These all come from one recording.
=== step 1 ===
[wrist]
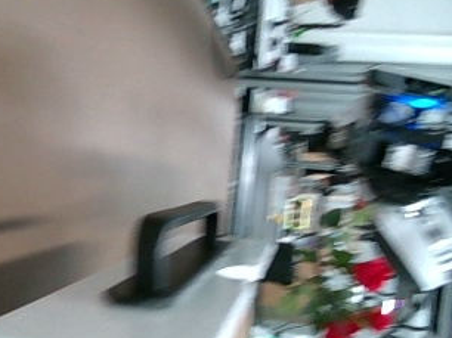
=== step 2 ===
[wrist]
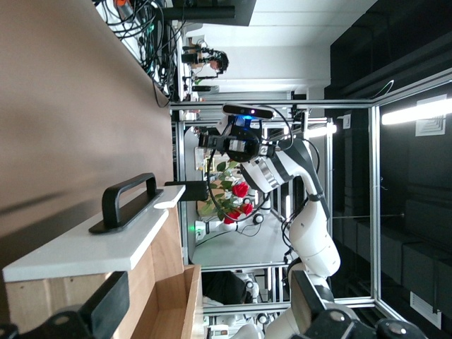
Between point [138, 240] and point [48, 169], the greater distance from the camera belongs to point [48, 169].
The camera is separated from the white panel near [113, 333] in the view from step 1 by 7.5 in.
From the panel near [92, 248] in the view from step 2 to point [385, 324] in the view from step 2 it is 7.4 in.
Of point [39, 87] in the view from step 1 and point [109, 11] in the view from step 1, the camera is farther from point [109, 11] in the view from step 1.
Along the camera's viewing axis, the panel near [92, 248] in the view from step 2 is 7.9 in out.
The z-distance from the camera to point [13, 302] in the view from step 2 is 6.9 in.
